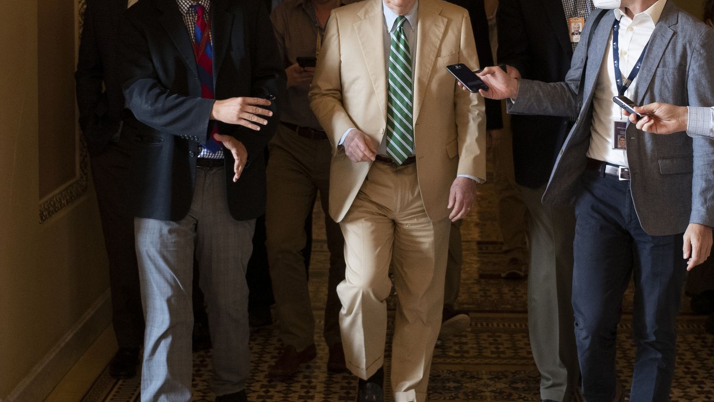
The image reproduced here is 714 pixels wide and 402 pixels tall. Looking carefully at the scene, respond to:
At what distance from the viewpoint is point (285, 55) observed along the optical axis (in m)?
4.29

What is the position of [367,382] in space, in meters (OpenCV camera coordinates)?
(0.04, 0.70, 3.81)

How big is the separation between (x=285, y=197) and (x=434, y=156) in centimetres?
88

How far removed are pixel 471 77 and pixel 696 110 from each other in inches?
29.0

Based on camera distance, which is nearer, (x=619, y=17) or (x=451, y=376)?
(x=619, y=17)

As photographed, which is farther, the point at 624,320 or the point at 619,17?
the point at 624,320

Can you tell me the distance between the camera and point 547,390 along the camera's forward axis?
385 cm

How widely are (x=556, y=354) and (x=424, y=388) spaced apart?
54 cm

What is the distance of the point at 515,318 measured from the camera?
17.4ft

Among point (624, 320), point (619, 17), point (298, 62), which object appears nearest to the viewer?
point (619, 17)

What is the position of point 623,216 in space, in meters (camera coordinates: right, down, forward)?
(0.89, 0.05, 3.29)

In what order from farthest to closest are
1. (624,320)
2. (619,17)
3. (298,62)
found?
(624,320), (298,62), (619,17)

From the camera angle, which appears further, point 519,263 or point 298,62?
point 519,263

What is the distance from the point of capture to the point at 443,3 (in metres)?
3.66

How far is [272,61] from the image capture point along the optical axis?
3657 millimetres

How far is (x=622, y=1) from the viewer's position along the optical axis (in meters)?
3.20

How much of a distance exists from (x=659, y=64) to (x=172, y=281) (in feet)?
5.98

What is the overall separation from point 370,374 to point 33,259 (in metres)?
1.42

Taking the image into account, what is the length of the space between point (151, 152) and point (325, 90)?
2.22 ft

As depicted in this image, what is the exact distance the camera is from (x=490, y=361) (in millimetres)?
4577

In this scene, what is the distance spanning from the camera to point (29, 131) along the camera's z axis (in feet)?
12.6

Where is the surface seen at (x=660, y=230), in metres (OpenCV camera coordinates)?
(0.99, 0.09, 3.20)

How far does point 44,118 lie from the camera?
409cm
